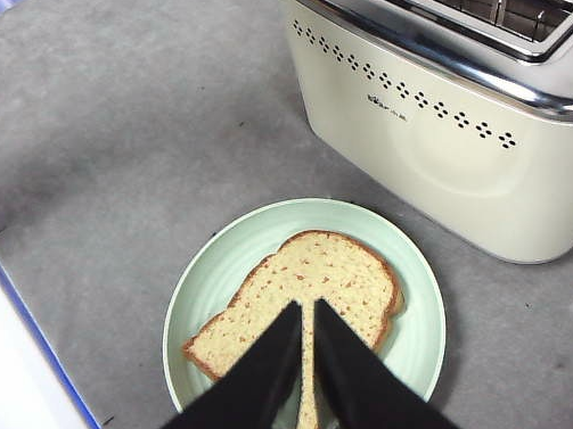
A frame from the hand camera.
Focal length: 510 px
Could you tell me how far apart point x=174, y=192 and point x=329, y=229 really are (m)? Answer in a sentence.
The distance from point x=174, y=192 to point x=329, y=229 is 0.158 m.
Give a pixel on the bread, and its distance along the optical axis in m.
x=319, y=278, 0.386 m
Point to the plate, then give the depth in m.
x=217, y=286, 0.407 m
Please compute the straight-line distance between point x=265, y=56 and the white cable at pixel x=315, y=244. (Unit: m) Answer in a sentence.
This photo doesn't show any white cable.
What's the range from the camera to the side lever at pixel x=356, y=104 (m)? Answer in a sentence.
I can't see the side lever here.
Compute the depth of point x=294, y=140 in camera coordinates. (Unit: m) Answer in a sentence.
Looking through the camera, point x=294, y=140 is about 0.486 m away.
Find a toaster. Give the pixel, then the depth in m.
x=455, y=137, 0.293 m
